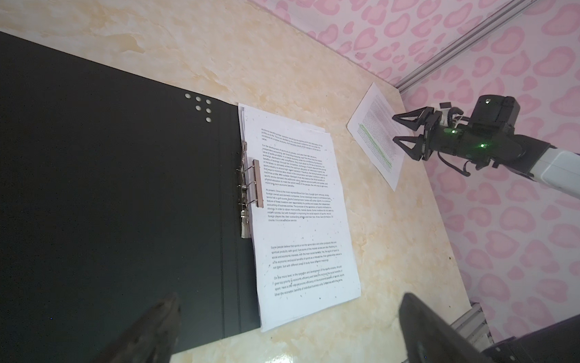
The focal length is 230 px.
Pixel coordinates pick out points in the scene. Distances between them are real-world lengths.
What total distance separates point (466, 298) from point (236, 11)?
2.947 feet

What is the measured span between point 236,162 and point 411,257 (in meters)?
0.468

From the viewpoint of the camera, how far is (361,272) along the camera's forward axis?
43.5 centimetres

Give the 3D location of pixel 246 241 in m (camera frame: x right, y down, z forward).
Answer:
(-0.061, 0.076, 0.315)

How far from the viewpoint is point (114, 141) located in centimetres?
25.7

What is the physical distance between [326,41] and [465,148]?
0.442 m

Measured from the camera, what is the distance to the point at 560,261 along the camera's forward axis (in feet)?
1.912

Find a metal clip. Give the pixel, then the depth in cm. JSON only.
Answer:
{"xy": [249, 186], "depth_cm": 33.1}

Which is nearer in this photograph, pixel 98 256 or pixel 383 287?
pixel 98 256

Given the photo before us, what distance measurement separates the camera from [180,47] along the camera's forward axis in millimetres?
348

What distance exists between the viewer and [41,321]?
18.8cm

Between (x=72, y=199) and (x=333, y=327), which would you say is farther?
(x=333, y=327)

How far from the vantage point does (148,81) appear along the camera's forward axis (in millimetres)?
301

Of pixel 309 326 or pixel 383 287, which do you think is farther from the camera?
pixel 383 287

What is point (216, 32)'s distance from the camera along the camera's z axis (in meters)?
0.404

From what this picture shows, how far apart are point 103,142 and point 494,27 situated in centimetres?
100.5

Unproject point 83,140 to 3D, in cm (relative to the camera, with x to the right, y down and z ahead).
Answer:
(-21.9, -4.0, 24.0)

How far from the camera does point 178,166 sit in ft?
0.953
